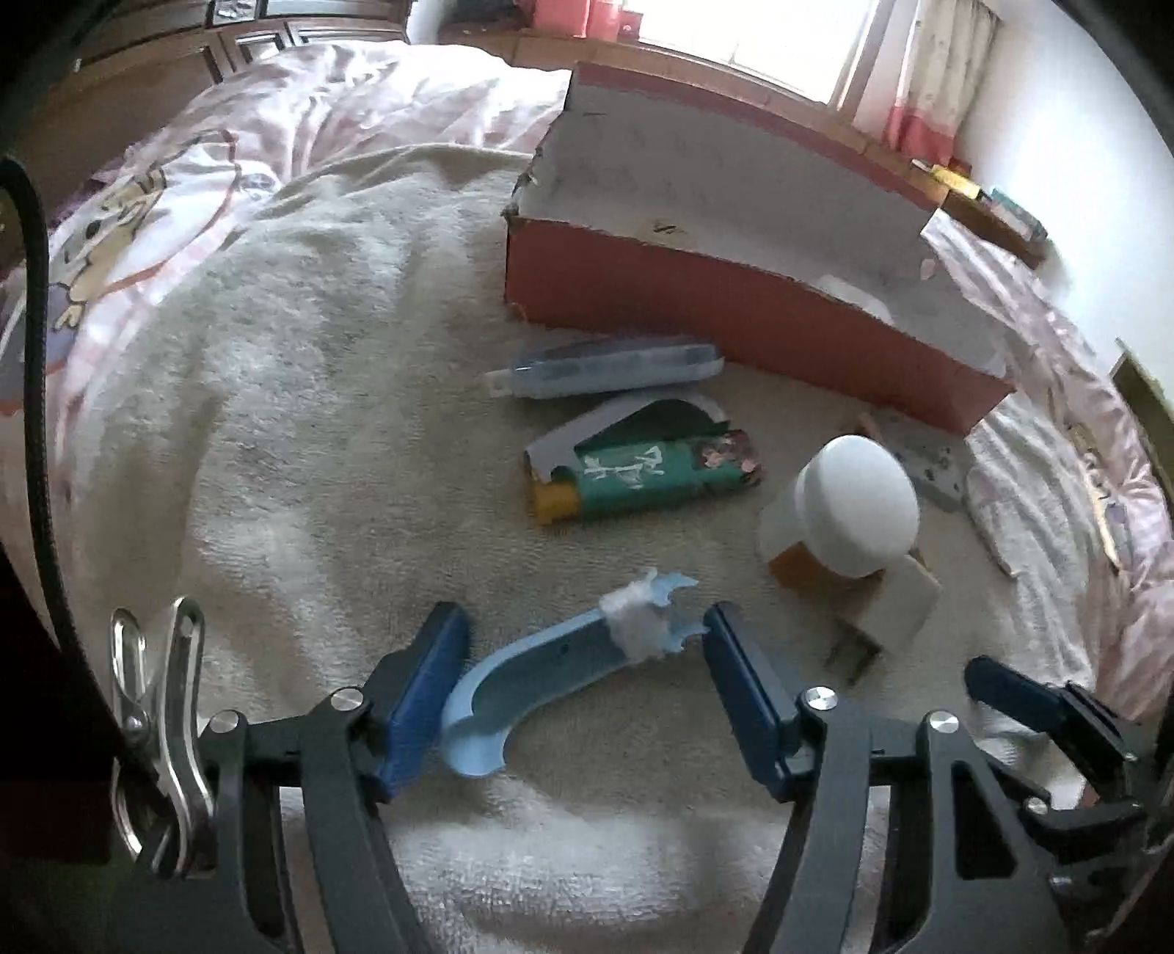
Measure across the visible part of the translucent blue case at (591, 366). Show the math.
Real size ~ 8.1 cm
Opposite edges: (486, 378), (720, 353)
Apparent size = sqrt((720 - 486)**2 + (378 - 353)**2) = 235 px
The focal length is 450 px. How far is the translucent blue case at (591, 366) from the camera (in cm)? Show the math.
Depth = focal length * real size / apparent size = 450 * 8.1 / 235 = 15.5 cm
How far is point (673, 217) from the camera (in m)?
0.25
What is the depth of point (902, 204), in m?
0.22
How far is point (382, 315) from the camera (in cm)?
16.4
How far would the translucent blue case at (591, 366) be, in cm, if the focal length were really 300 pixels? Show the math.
Depth = focal length * real size / apparent size = 300 * 8.1 / 235 = 10.3 cm
